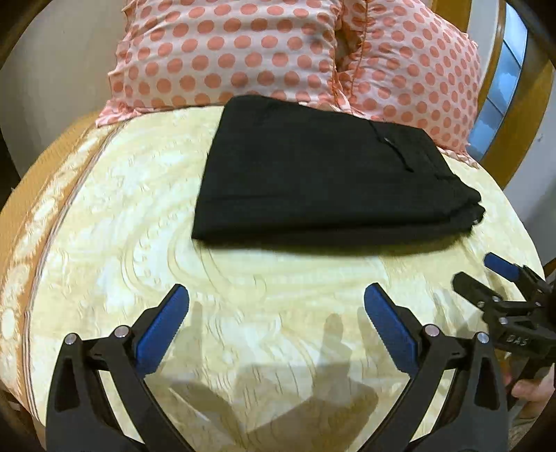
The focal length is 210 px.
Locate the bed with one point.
(103, 243)
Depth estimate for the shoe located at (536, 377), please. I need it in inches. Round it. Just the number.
Not in view.
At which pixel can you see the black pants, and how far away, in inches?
(323, 174), 7 inches
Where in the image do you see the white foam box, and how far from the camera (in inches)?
Not in the image.
